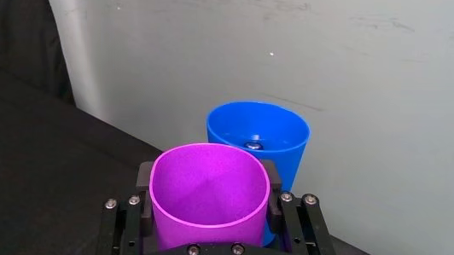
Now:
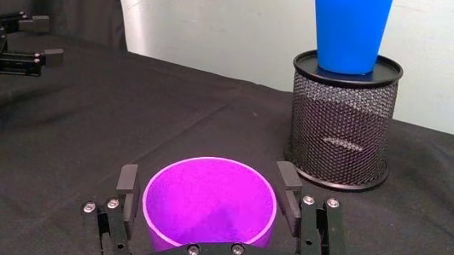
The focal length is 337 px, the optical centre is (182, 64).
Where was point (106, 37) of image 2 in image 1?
[39, 53]
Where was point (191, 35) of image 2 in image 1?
[133, 50]
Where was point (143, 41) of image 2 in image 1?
[84, 50]
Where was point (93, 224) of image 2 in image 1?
on the gripper
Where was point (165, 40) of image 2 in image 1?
[106, 51]
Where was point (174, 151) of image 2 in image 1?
out of view
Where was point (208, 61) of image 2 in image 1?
[152, 79]
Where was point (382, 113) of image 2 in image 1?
out of view
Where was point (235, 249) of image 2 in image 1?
on the gripper
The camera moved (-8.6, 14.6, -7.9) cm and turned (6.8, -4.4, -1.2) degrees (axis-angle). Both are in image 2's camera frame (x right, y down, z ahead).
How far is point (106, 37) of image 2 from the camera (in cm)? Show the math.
Match in image 1: (39, 53)
Lens distortion: small
Corrected for the turn = (39, 53) rotated by (-6.8, 4.4, 1.2) degrees = (68, 90)
Shift in y = 90 - 37 = 53 px
Pixels from centre = 90 - 64 = 26 px
Depth = (focal length * move down - pixels from centre * move ahead) / shift = (337 * 14.6 - 26 * (-7.9)) / 53 = (4920.2 - (-205.4)) / 53 = 5125.6 / 53 = 96.7 cm
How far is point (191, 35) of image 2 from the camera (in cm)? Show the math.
Match in image 1: (133, 50)
Lens distortion: small
Corrected for the turn = (133, 50) rotated by (-6.8, 4.4, 1.2) degrees = (159, 89)
Shift in y = 89 - 35 = 54 px
Pixels from centre = 89 - 64 = 25 px
Depth = (focal length * move down - pixels from centre * move ahead) / shift = (337 * 14.6 - 25 * (-7.9)) / 54 = (4920.2 - (-197.5)) / 54 = 5117.7 / 54 = 94.8 cm
